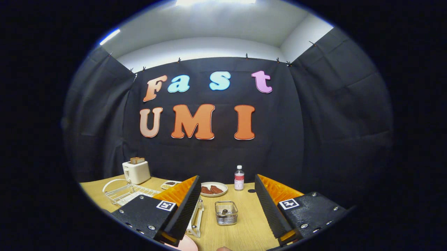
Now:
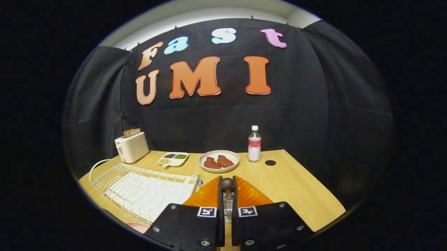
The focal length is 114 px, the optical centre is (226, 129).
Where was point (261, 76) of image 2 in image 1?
[247, 123]
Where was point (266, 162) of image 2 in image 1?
[248, 190]
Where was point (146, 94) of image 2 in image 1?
[149, 128]
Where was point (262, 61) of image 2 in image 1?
[249, 110]
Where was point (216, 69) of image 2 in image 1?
[211, 117]
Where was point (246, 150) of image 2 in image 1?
[232, 182]
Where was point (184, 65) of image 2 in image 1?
[185, 108]
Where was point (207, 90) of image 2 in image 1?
[203, 134]
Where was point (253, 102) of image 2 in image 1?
[240, 146]
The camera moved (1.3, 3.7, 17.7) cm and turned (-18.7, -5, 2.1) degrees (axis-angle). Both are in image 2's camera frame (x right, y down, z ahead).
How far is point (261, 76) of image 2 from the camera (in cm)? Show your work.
Match in image 1: (247, 123)
Lens distortion: too large to triangulate
Estimated depth: about 57.8 cm
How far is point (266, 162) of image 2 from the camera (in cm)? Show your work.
Match in image 1: (248, 190)
Lens distortion: too large to triangulate
Estimated depth: about 50.3 cm
